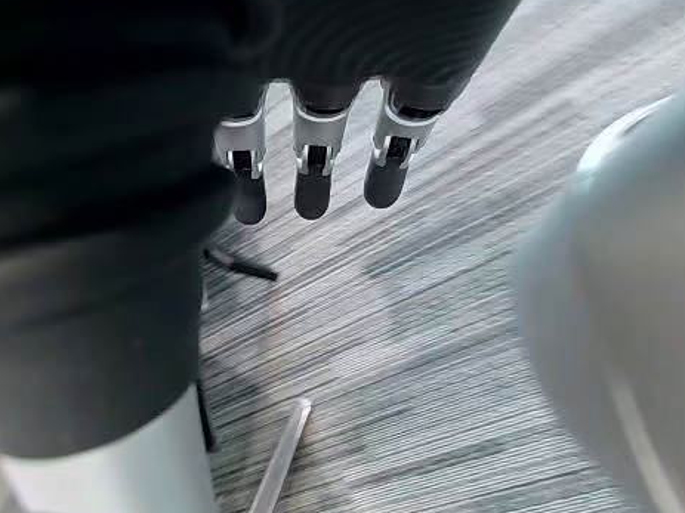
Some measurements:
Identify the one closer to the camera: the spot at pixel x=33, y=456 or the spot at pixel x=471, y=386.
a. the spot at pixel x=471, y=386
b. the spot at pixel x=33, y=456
b.
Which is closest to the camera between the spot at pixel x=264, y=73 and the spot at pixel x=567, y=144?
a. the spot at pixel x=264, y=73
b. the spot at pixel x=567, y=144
a.
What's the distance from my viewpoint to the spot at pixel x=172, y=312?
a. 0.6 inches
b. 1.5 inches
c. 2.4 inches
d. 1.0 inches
c.
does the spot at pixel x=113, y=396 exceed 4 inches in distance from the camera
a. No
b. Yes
a.
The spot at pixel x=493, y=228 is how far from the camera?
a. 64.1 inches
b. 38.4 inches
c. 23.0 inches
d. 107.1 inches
c.
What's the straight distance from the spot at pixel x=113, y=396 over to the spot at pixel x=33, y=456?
0.5 inches
